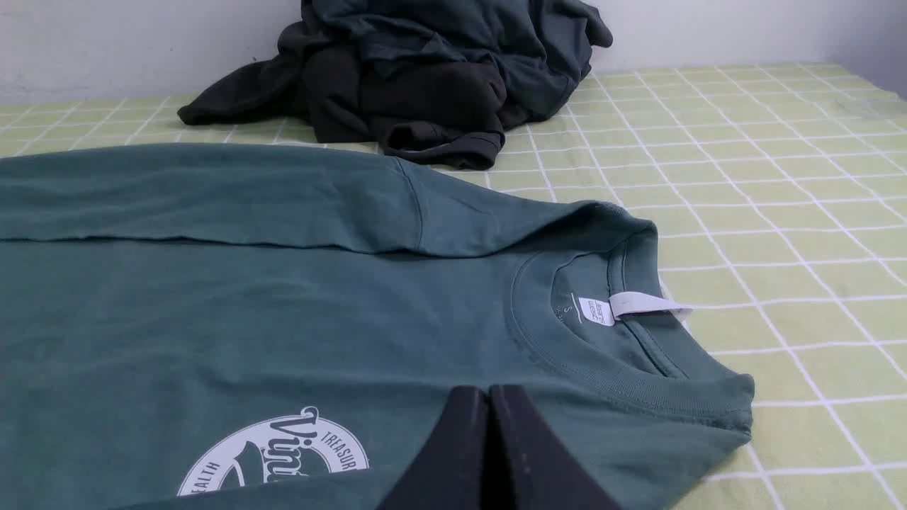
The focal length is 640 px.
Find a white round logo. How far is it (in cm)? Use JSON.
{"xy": [288, 447], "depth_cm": 30.3}
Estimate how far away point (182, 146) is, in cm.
49.7
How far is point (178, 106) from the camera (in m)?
0.695
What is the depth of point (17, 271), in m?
0.422
